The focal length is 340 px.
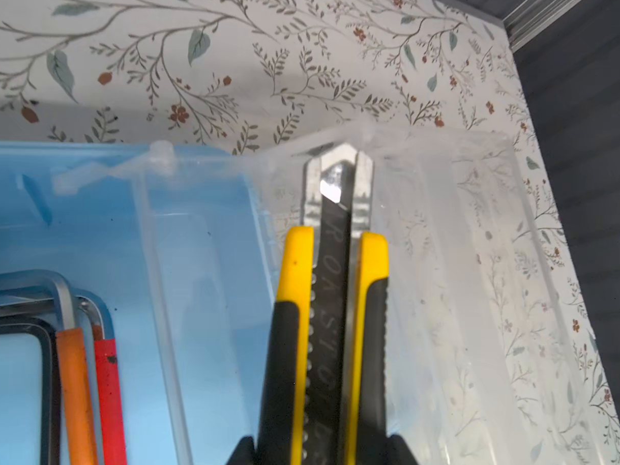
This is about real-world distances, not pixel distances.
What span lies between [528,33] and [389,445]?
707 millimetres

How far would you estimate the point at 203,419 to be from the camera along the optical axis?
0.206m

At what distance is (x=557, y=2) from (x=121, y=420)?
73.8 cm

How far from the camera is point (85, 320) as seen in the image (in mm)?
185

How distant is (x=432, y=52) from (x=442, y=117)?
85 mm

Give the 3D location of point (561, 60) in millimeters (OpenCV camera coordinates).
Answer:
(397, -251, 550)

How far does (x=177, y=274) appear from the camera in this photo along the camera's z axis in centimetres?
22.3

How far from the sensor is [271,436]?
8.0cm

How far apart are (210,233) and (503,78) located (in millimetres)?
487

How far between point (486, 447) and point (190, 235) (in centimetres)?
32.1

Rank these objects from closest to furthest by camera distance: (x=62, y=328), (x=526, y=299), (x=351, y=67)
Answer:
(x=62, y=328), (x=351, y=67), (x=526, y=299)

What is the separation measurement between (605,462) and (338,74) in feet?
1.724

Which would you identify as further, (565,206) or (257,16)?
(565,206)

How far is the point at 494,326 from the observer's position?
356 mm

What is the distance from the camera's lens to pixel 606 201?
49.8 cm

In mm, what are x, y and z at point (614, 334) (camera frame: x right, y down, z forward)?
(455, 144, 490)

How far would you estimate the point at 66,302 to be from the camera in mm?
178

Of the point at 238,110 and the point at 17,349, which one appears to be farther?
the point at 238,110

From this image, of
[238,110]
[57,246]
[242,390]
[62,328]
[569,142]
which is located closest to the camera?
[62,328]

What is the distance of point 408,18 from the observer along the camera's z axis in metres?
0.430

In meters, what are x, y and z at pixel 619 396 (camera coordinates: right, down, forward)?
(0.465, 0.231, 0.484)

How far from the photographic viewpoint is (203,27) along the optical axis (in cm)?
28.7

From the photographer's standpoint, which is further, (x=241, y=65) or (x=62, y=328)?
(x=241, y=65)
